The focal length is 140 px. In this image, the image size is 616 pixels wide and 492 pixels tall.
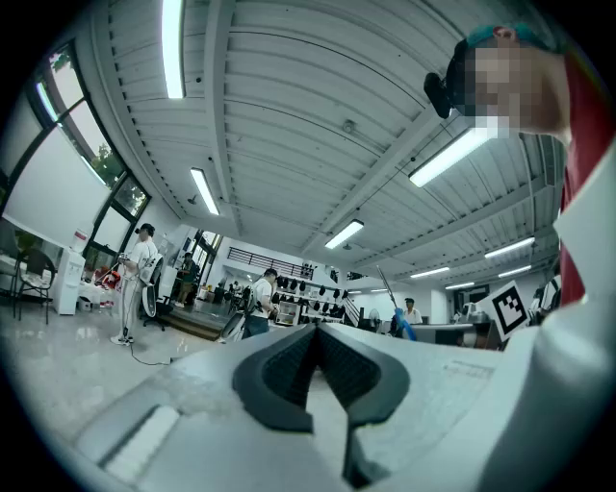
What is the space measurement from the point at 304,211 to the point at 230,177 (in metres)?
1.41

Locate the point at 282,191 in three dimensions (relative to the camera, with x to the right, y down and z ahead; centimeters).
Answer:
(-45.5, -91.5, 224.6)

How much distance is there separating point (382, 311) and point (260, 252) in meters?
5.27

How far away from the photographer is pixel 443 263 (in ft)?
11.27

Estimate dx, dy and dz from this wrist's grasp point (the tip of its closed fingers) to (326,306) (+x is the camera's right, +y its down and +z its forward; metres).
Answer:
(0.400, 1.422, 3.407)

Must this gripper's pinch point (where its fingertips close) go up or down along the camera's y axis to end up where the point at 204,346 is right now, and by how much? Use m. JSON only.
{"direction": "down", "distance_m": 1.762}

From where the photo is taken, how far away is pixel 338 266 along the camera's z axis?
4391 millimetres

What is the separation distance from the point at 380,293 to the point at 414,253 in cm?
292.5

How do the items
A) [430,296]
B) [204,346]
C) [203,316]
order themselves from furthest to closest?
[430,296]
[203,316]
[204,346]

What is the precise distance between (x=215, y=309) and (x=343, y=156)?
5.43 m

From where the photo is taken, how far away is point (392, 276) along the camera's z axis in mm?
4799

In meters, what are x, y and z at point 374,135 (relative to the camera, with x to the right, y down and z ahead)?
(0.647, -1.142, 1.176)

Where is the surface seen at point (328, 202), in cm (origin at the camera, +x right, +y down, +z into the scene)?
(29.5, -74.6, 229.6)

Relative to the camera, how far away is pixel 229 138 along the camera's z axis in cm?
141.3

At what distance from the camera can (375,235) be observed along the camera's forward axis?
9.686 feet

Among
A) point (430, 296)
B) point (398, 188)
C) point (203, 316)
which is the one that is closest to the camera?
point (398, 188)

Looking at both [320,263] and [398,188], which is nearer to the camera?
[398,188]

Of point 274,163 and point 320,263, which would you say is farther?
point 320,263

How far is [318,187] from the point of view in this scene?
204.9 cm

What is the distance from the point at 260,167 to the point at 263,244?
8.142 feet

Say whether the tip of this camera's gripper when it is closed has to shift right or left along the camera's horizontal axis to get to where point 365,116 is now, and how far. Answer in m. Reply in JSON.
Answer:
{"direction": "right", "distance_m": 0.502}

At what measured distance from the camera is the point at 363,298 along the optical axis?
6012mm

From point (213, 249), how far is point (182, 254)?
3.905ft

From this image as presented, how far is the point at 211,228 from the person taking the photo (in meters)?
3.56

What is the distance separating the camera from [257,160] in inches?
67.81

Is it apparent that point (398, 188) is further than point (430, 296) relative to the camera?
No

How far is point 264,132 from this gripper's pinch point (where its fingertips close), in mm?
1898
